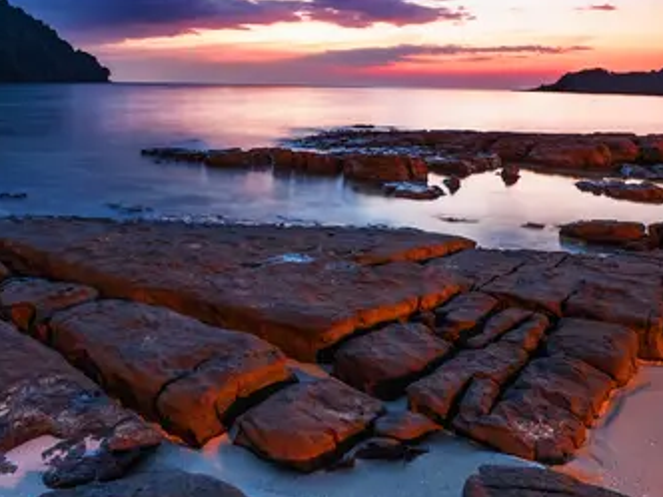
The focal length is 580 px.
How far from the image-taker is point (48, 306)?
6.15m

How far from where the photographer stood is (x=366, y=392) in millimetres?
5246

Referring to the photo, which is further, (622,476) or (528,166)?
(528,166)

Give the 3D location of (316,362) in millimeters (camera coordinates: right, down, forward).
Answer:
(-180, 1089, 5814)

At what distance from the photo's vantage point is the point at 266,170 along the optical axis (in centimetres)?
2288

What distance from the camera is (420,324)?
6327mm

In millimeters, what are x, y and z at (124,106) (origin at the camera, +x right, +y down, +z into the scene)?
(-27640, -18931, 72610)

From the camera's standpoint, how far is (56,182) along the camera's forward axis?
1863 cm

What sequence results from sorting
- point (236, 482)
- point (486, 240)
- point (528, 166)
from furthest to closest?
1. point (528, 166)
2. point (486, 240)
3. point (236, 482)

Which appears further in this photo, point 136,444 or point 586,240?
point 586,240

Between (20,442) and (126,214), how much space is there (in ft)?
36.4

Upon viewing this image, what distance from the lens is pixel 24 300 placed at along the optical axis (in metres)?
6.19

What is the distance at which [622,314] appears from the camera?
22.4 ft

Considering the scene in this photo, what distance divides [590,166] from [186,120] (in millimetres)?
37600

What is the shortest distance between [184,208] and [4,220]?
5.77 meters

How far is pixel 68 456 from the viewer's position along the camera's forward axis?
12.5 ft

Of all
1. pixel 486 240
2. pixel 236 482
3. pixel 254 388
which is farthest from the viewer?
pixel 486 240

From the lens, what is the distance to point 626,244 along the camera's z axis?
1266 cm

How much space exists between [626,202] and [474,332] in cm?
1468

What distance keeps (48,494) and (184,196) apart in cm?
1459

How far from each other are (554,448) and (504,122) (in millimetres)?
58413

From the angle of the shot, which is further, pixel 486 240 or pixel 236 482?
pixel 486 240

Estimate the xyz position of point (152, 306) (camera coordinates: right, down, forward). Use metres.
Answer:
(-1.89, 0.60, 5.94)
